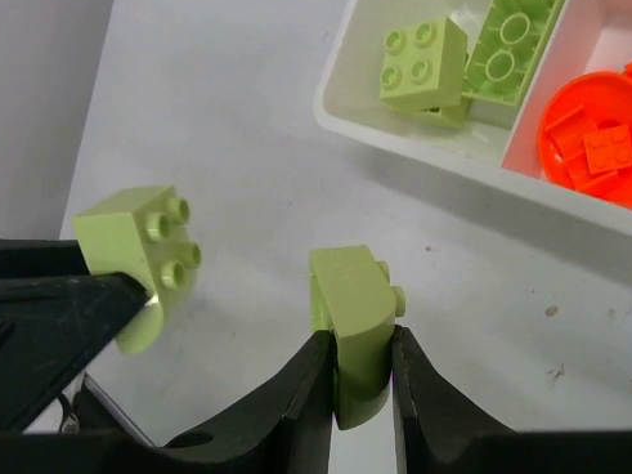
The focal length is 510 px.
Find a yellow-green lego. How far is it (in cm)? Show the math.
Location: (131, 235)
Opposite edges: (120, 191), (169, 315)
Size in the image = sqrt((169 - 120)^2 + (315 - 191)^2) = 133 px
True size: about 4.2 cm
Distance = focal length * true size / size in the image = 510 * 4.2 / 133 = 16.1 cm
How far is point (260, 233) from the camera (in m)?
0.341
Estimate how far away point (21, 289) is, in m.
0.142
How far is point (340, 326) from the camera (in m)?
0.125
